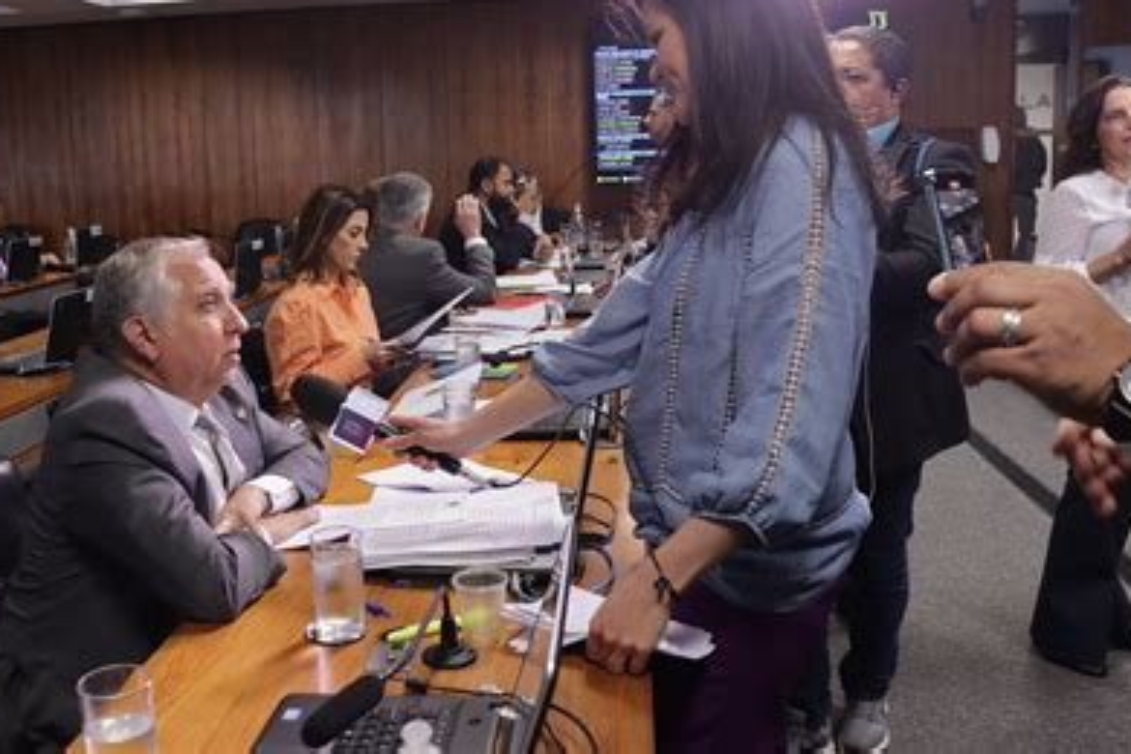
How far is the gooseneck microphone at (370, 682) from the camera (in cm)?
104.8
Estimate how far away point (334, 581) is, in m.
1.512
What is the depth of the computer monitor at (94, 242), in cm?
780.9
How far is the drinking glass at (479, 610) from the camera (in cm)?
147.5
